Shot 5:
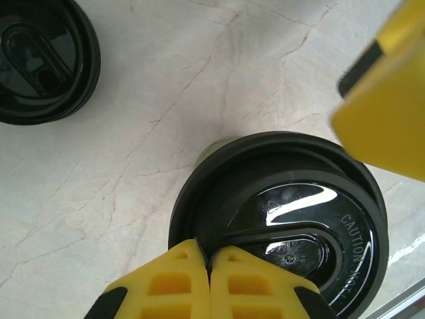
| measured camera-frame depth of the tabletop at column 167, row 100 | 20cm |
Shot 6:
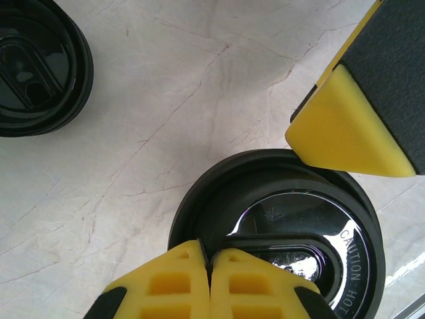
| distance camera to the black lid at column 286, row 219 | 9cm |
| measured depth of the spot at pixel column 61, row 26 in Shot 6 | 15cm |
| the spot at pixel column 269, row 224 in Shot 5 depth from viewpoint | 9cm |
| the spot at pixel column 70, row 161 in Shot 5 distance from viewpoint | 20cm |
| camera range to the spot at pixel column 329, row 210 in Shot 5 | 9cm |
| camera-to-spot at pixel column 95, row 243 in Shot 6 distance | 20cm |
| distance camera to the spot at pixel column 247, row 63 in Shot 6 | 20cm |
